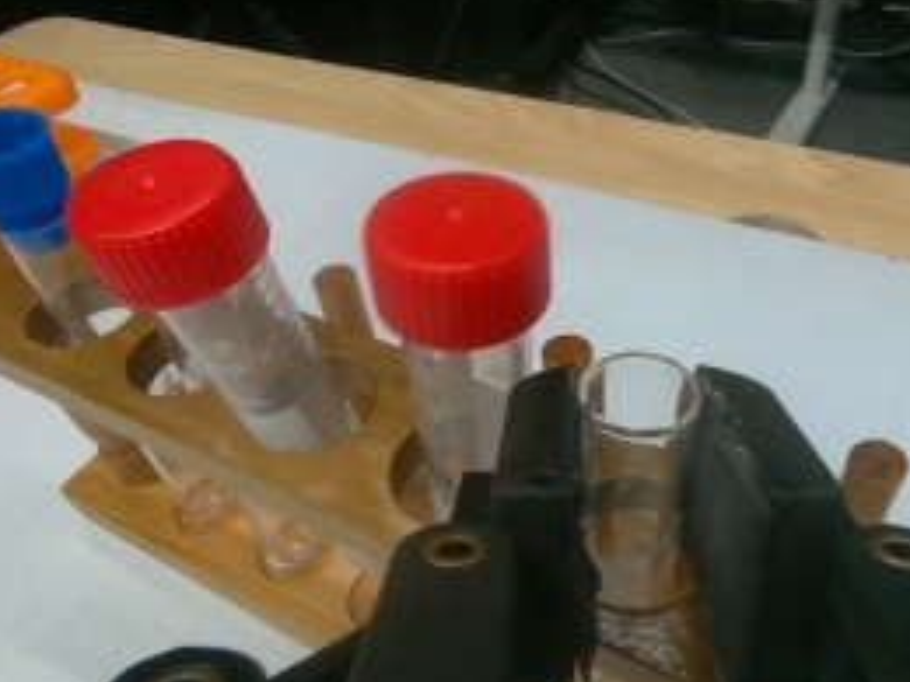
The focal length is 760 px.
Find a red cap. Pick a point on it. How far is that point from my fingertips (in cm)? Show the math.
Where the fingertips would meet: at (618, 438), depth ≈ 11.2 cm
Red cap: at (453, 229), depth ≈ 8.1 cm
Forward = object depth - fingertip depth = 8.1 - 11.2 = -3.1 cm
Right of the fingertips ≈ -2.0 cm
Down from the fingertips ≈ -2.4 cm
Total distance = √(forward² + right² + down²) = √((-3.1)² + (-2.0)² + (-2.4)²) = 4.4 cm
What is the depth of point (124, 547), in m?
0.213
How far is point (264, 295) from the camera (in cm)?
10.0
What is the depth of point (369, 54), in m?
1.460
